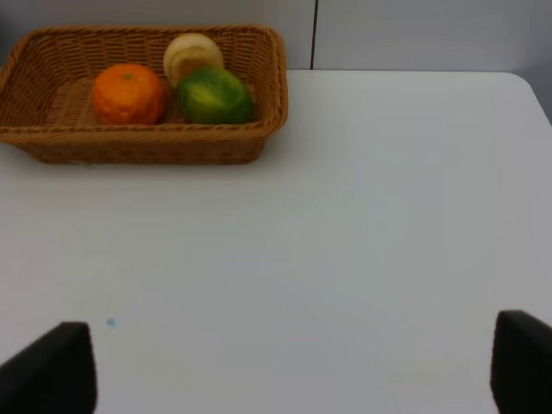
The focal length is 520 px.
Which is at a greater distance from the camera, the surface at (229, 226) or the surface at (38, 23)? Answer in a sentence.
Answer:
Out of the surface at (229, 226) and the surface at (38, 23), the one further from the camera is the surface at (38, 23).
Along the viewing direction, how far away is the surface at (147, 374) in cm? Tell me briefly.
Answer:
The surface at (147, 374) sits 39.1 cm from the camera.
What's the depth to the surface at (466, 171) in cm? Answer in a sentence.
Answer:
The range from the camera to the surface at (466, 171) is 54.0 cm.
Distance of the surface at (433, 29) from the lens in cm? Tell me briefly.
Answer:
The surface at (433, 29) is at a depth of 61.0 cm.
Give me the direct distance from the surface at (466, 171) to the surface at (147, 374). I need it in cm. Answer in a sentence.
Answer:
A straight line from the surface at (466, 171) to the surface at (147, 374) would be 36.6 cm long.
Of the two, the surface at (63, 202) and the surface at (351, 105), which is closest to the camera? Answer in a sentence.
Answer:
In this photo, of the surface at (63, 202) and the surface at (351, 105), the one closer to the camera is the surface at (63, 202).
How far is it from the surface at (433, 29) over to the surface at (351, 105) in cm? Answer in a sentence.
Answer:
A string stretched from the surface at (433, 29) to the surface at (351, 105) would measure 12.8 cm.
